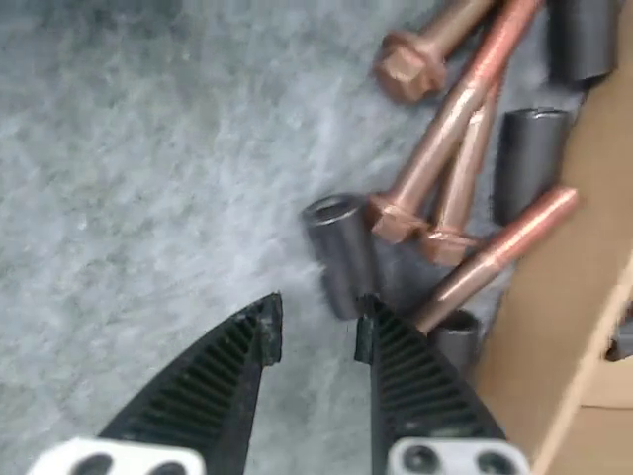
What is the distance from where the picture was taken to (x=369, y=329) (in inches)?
4.60

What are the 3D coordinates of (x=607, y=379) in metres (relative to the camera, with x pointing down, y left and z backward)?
(0.060, -0.119, -0.189)

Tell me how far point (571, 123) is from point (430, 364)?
0.10 meters

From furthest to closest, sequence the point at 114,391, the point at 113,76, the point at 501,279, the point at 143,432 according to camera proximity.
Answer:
the point at 501,279, the point at 114,391, the point at 113,76, the point at 143,432

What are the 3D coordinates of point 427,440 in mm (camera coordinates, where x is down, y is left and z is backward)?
(35, -17, -77)

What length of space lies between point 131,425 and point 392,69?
0.10m

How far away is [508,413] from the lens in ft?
0.48

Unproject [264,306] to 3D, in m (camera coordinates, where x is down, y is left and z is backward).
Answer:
(0.019, 0.017, -0.122)

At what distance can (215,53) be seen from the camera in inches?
4.58

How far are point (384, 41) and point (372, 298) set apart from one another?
73mm

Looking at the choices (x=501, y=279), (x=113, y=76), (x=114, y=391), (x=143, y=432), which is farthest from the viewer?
(x=501, y=279)

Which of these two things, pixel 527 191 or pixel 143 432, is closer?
pixel 143 432

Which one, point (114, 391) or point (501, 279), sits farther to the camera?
point (501, 279)

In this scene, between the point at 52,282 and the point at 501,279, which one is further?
the point at 501,279

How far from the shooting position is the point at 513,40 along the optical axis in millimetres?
124

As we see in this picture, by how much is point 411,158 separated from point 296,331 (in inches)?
2.58

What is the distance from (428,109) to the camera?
0.14m

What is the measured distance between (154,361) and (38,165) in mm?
64

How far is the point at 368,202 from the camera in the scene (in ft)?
0.44

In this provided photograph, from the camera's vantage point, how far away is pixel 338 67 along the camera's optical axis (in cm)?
12.5

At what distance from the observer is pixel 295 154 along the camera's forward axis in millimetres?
129

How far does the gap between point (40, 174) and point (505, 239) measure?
129 mm

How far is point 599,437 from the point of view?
17.1 centimetres
